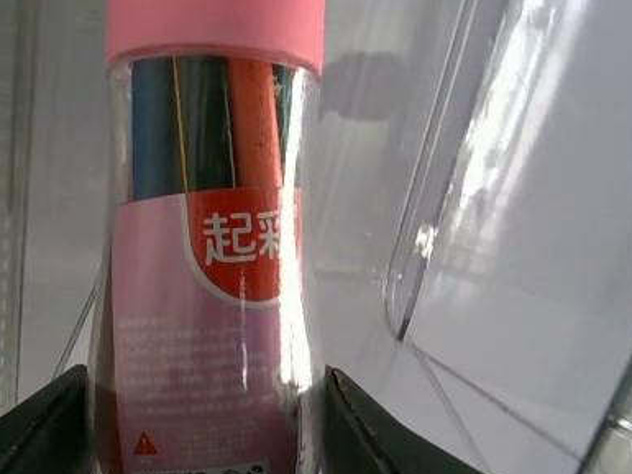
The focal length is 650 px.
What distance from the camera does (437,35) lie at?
352 millimetres

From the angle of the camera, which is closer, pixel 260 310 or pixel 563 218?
pixel 260 310

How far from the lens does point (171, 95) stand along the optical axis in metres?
0.11

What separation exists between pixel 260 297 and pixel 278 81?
0.04 metres

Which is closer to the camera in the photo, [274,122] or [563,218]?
[274,122]

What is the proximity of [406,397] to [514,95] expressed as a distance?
19.9cm

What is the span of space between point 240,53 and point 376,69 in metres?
0.25

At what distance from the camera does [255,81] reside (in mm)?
112

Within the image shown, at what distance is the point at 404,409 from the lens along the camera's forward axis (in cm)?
43.7

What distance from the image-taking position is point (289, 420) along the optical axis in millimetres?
113

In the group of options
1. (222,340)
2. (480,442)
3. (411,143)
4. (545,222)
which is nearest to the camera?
(222,340)

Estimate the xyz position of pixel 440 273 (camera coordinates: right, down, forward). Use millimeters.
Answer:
(75, 23, 404)

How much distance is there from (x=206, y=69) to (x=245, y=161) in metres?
0.02

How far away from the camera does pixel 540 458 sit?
456 mm

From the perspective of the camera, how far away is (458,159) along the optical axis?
0.38 meters

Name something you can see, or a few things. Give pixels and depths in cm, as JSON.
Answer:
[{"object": "pink tube", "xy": [209, 233], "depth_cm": 10.7}]

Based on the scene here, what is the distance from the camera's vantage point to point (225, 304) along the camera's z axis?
10.8 centimetres

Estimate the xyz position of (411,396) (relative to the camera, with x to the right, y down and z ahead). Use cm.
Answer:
(6.3, 10.7, 43.4)
